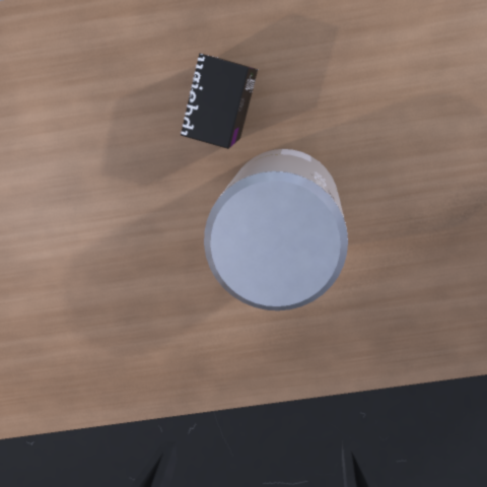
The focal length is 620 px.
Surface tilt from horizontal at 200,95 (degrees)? 0
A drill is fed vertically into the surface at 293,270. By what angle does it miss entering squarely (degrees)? 0
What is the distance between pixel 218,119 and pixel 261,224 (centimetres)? 7.3
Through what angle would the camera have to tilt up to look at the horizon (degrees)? 74
